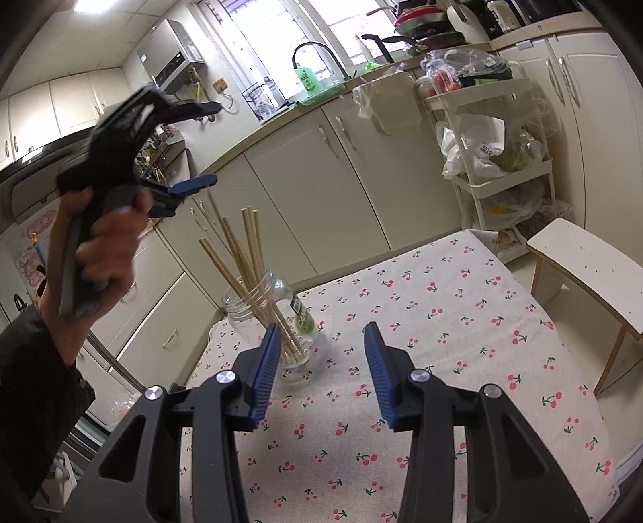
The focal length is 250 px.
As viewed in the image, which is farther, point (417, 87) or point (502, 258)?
point (502, 258)

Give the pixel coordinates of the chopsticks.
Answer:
[245, 257]

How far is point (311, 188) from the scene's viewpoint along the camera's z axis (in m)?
0.951

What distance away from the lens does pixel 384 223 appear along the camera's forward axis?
38.59 inches

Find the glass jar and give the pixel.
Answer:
(302, 318)

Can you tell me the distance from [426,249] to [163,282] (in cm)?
135.6

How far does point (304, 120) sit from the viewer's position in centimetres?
78.9

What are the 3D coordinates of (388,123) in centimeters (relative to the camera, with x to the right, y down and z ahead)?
(20.3, -45.3, 65.4)

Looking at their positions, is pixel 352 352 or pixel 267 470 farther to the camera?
pixel 352 352

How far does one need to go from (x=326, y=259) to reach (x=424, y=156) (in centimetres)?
62.3

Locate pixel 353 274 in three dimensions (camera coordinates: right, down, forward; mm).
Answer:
(48, 7, 383)

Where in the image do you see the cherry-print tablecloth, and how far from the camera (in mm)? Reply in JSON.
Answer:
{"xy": [442, 314], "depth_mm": 238}

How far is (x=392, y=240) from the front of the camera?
3.336 ft

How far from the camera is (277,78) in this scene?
1.187 metres

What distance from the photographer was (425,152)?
2.482 feet

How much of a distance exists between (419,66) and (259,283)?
0.813 metres

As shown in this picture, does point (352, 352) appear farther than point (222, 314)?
No

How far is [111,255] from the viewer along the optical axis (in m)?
0.153

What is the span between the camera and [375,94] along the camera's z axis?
0.591 metres

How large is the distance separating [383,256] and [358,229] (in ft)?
0.552
